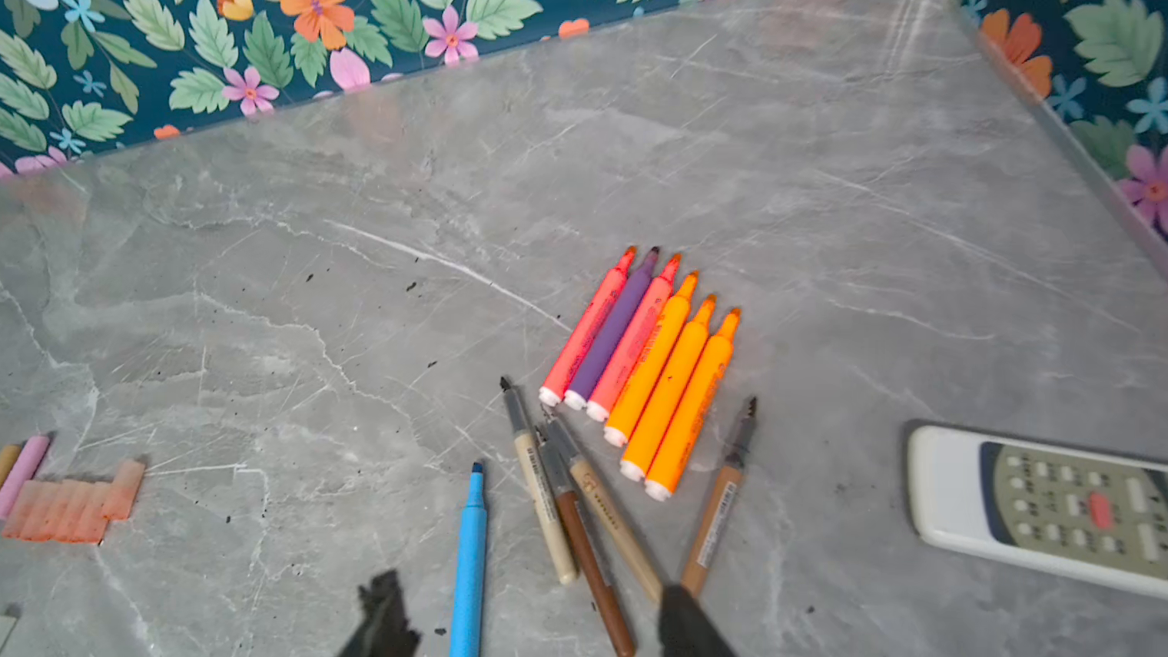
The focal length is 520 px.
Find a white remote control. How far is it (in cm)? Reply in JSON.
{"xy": [1113, 520], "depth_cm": 22.7}
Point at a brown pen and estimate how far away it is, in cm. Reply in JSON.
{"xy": [734, 469], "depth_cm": 27.6}
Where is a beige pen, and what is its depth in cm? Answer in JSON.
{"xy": [539, 489], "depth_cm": 30.0}
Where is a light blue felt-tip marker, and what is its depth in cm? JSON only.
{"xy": [472, 520], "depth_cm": 29.8}
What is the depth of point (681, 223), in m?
0.373
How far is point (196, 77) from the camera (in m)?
0.574
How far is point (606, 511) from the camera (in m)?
0.285
